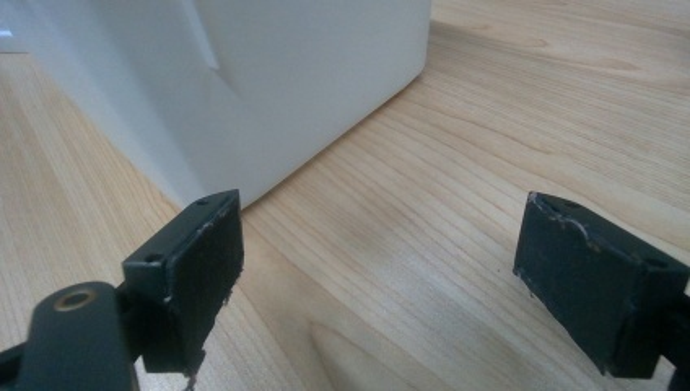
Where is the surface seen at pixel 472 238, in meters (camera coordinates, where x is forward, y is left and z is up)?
(0.137, -0.050, -0.017)

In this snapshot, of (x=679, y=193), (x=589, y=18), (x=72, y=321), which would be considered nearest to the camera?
(x=72, y=321)

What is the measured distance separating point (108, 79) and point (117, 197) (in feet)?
0.322

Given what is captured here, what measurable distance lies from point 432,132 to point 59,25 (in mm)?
148

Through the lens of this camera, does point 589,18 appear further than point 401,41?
Yes

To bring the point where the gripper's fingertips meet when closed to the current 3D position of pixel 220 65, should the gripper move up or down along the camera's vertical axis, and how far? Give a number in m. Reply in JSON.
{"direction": "up", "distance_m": 0.047}

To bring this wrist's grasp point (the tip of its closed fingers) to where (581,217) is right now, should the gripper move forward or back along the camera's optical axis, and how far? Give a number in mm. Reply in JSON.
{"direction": "back", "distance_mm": 36}

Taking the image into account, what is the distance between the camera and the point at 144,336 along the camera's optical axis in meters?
0.065

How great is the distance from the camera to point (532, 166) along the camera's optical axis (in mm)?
157

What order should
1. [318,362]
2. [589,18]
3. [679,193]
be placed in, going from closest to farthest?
[318,362] → [679,193] → [589,18]

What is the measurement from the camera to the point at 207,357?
11.7cm

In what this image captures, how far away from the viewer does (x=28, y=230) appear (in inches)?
6.50

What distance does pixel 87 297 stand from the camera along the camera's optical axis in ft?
0.198

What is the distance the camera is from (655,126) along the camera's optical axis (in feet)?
0.546

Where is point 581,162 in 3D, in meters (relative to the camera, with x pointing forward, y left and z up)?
(0.156, -0.106, 0.015)

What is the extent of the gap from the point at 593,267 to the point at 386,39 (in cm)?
13.3

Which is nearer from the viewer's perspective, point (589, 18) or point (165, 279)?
point (165, 279)

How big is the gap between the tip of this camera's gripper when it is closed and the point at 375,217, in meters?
0.036

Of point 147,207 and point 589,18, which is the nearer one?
point 147,207

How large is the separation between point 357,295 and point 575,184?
0.104 metres

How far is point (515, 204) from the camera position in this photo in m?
0.145

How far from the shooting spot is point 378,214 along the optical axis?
149 mm

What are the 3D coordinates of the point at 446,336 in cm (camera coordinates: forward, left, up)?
(11.4, -3.3, -4.6)

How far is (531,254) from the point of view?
90 mm

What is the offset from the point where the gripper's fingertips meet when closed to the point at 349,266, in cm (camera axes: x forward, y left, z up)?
(2.2, 0.7, -2.0)

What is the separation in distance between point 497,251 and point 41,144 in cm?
25.7

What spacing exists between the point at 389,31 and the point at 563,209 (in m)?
0.119
